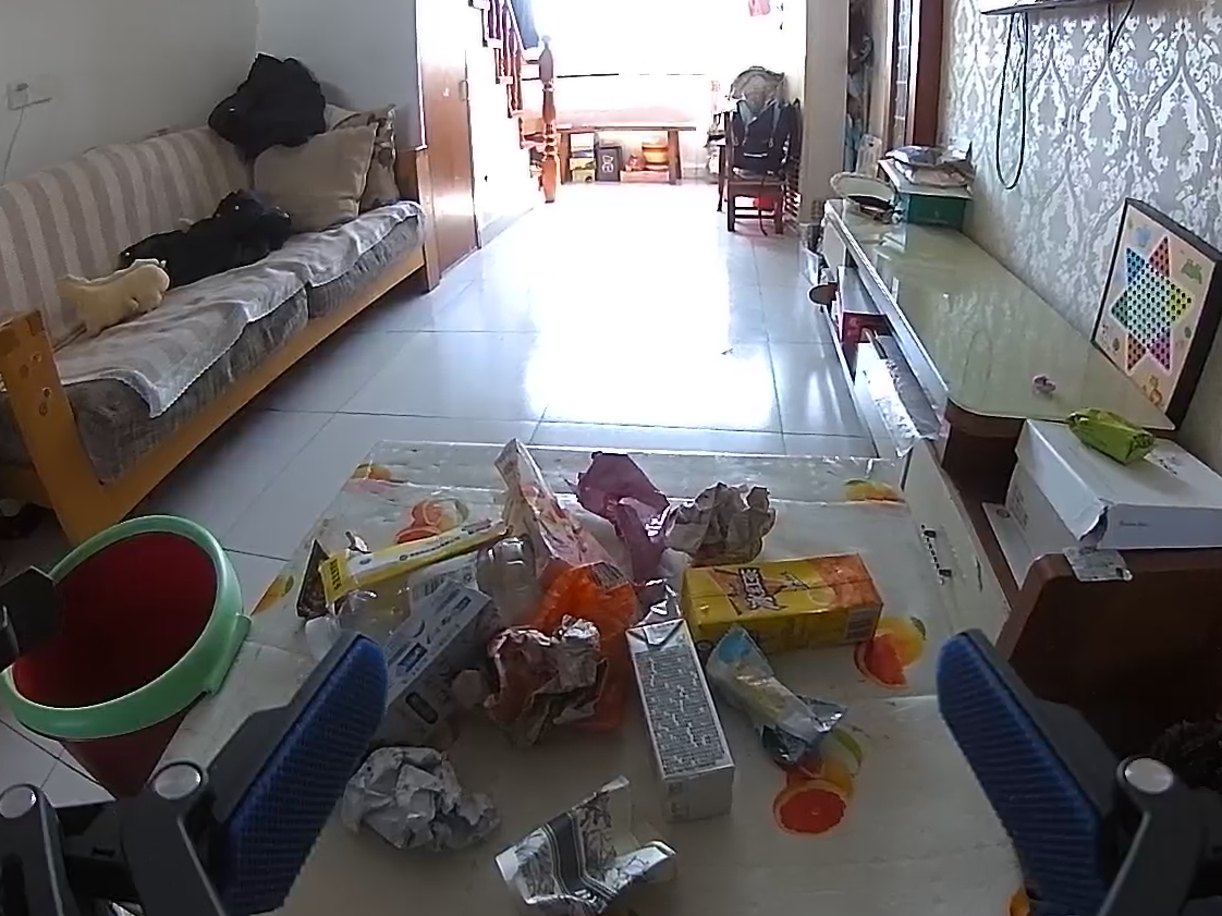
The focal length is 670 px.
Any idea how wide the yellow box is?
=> 2.5 inches
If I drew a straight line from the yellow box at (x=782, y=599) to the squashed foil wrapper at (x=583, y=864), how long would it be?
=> 8.6 inches
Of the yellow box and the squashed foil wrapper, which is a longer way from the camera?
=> the yellow box
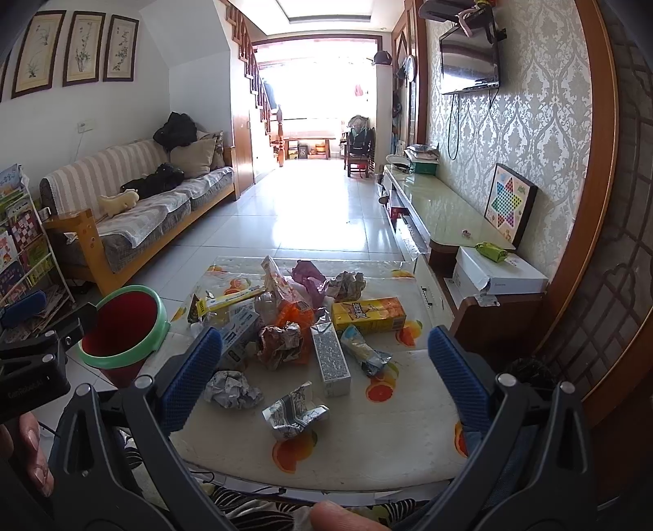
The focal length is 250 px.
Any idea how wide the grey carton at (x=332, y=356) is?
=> 1.5 inches
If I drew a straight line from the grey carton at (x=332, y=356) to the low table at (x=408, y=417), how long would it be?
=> 5.8 inches
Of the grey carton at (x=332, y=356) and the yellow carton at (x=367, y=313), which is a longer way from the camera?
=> the yellow carton
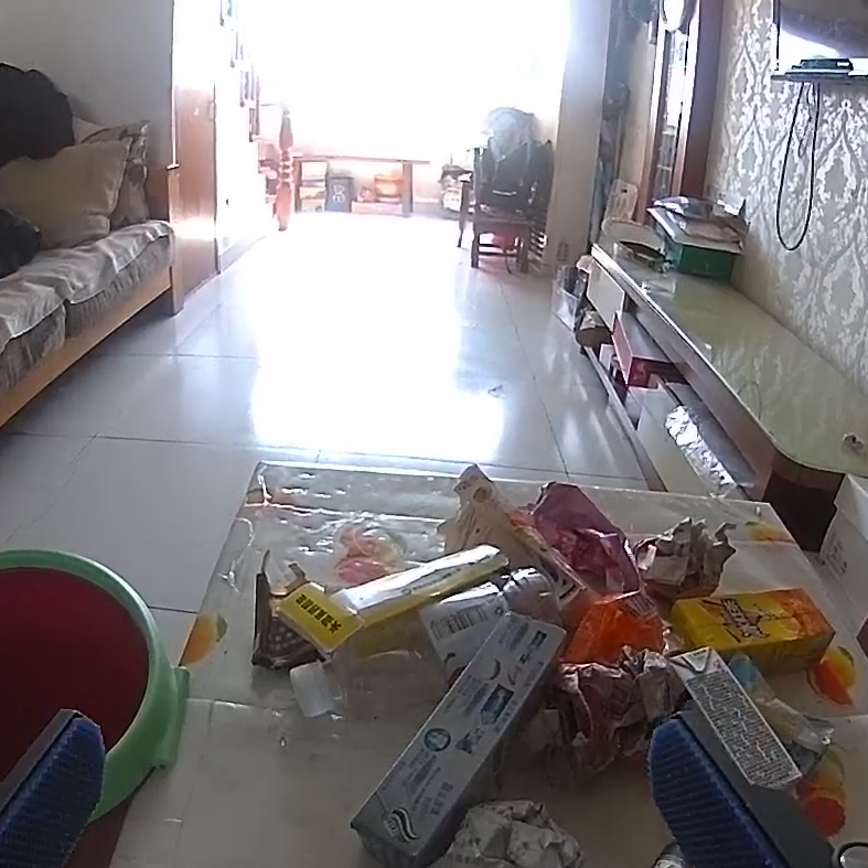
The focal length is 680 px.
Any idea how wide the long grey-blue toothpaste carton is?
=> 1.7 inches
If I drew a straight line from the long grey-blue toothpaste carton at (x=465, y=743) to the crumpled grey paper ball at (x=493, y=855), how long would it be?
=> 2.3 inches
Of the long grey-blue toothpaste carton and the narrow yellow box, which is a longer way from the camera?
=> the narrow yellow box
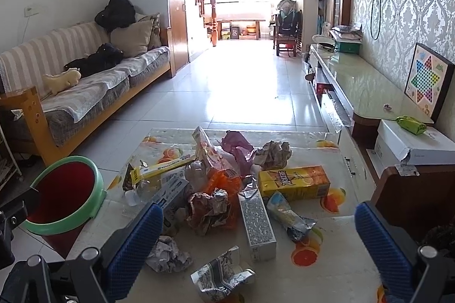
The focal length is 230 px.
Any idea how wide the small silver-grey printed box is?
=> 1.5 inches
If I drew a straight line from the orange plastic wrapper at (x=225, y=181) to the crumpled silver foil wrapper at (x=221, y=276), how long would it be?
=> 6.4 inches
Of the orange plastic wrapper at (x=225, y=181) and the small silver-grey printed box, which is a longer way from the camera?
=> the orange plastic wrapper
